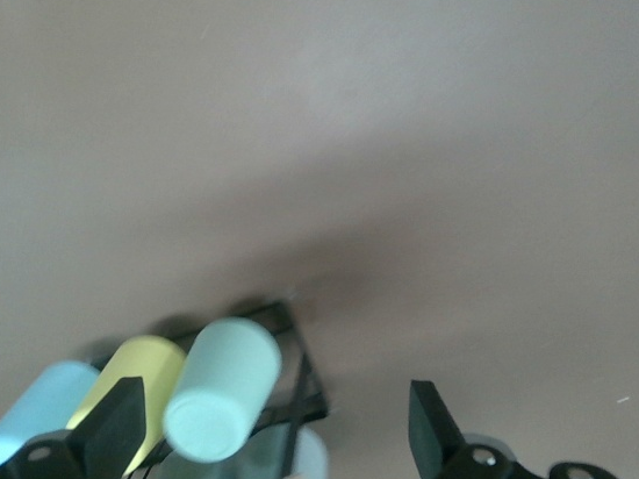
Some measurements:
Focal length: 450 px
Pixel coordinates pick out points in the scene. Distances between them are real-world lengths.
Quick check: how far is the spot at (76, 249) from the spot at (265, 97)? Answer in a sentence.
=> Going straight from the spot at (76, 249) to the spot at (265, 97) covers 0.240m.
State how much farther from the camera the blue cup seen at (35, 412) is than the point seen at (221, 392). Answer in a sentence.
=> Relative to the point seen at (221, 392), the blue cup seen at (35, 412) is further back by 0.045m.
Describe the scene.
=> Several pastel cups, in blue, yellow and mint tones, sit in a black rack at the lower left. The rack rests on a plain greyish surface and casts a soft shadow. Black gripper fingers are visible along the bottom edge.
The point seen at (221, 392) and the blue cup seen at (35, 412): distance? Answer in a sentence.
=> A straight line from the point seen at (221, 392) to the blue cup seen at (35, 412) would be 0.159m long.
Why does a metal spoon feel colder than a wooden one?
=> Metal conducts heat away from your hand faster than wood does, even at the same temperature.
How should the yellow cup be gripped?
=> Grip it gently around its sides and draw it out slowly without bumping the cups beside it.
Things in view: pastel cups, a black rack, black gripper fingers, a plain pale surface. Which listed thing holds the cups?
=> Rack
